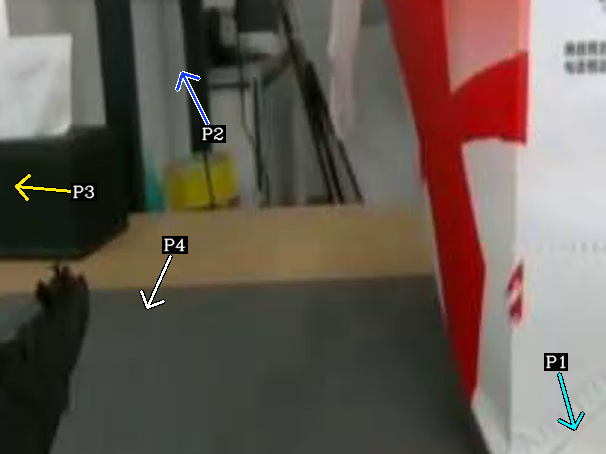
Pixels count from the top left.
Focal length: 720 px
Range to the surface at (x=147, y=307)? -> About 63.4 cm from the camera.
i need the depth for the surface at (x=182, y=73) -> Around 152.0 cm.
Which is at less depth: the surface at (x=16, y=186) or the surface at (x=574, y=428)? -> It looks like the surface at (x=574, y=428) is nearer.
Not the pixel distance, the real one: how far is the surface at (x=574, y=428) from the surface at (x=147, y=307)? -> About 39.5 cm.
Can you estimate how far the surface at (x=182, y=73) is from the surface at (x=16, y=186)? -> roughly 78.0 cm
